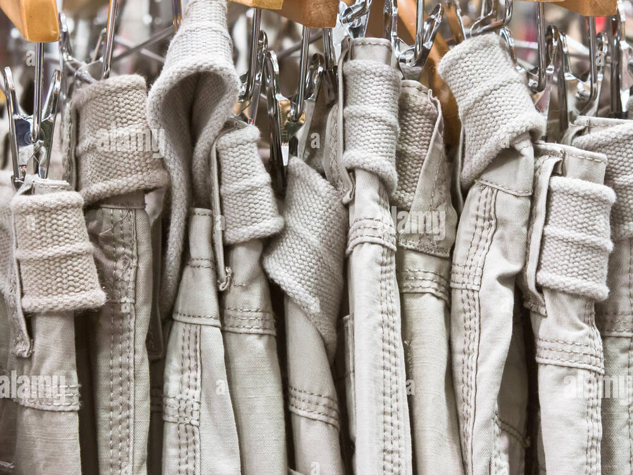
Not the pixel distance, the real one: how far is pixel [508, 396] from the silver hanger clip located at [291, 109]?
About 15.3 centimeters, straight-line.
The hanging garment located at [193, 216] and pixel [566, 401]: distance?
Roughly 16.7 centimeters.
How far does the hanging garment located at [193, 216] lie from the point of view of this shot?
46.4 centimeters or so.
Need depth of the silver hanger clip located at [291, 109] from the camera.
That's 49.3 centimeters.
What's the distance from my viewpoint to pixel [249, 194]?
Depth: 46.1 centimeters.
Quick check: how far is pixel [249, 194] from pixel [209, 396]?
About 8.2 centimeters.
